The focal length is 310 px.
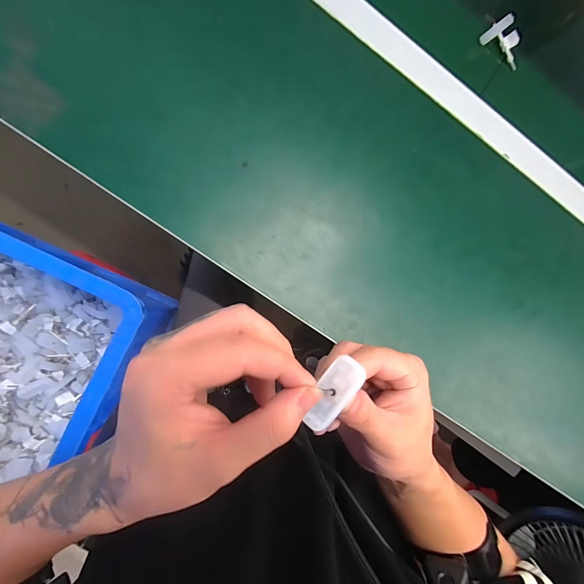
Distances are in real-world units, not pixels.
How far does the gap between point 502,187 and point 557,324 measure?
181 mm

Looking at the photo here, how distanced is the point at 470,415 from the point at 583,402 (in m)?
0.162

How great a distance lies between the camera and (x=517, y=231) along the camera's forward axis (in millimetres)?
374

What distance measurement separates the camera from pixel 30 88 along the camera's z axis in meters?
0.291

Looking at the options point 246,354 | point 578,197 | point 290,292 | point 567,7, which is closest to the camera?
point 246,354

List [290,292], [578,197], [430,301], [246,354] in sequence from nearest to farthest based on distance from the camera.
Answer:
[246,354] → [290,292] → [430,301] → [578,197]

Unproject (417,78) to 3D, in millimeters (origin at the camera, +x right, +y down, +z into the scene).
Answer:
(145, -244, 361)

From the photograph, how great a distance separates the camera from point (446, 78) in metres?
0.361

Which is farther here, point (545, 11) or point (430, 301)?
point (545, 11)

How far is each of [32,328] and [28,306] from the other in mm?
34

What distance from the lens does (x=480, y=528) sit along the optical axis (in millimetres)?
278

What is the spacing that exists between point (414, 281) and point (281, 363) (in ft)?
0.847

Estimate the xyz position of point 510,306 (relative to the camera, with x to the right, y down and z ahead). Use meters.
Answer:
(0.263, 0.018, 0.372)

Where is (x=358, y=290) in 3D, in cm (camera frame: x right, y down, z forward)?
(7.4, -0.1, 33.8)

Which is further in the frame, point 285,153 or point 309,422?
point 285,153

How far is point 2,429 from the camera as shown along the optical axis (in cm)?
42.2

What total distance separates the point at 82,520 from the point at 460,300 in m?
0.384

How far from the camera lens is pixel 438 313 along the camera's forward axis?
0.355 meters

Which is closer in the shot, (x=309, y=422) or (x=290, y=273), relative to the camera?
(x=309, y=422)

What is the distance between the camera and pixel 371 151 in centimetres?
35.2

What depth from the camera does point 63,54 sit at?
11.83 inches

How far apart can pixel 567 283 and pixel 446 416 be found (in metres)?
0.228

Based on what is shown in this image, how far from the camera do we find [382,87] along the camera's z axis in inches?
14.06
